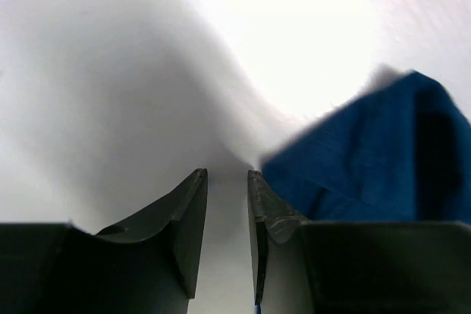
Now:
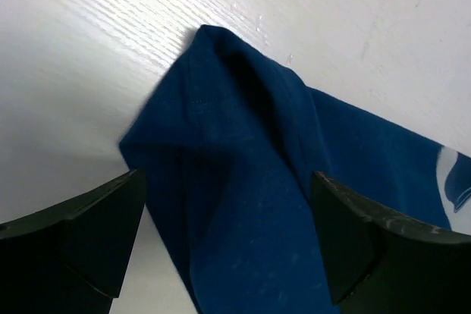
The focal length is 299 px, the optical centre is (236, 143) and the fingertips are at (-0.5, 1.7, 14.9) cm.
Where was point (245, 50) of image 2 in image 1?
[452, 115]
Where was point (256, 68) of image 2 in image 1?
[458, 140]
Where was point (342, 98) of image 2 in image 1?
out of view
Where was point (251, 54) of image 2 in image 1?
[458, 122]
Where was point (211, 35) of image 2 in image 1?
[420, 86]
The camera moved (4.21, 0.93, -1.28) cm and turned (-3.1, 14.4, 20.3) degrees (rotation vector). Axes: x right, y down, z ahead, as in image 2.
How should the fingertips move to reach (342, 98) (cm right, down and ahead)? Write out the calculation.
Same point in image 1: out of view, so can't triangulate
Estimated depth ≈ 21.9 cm
Right of the camera = (x − centre x) × depth ÷ focal length = (342 − 236) × 21.9 ÷ 299 = 7.8 cm
Down from the camera = (y − centre y) × depth ÷ focal length = (98 − 143) × 21.9 ÷ 299 = -3.3 cm
Offset = (right, down, depth) − fingertips = (7.8, -3.3, 21.9) − (-0.5, 1.7, 14.9) = (8.3, -5.0, 7.0) cm
Between the fingers? no
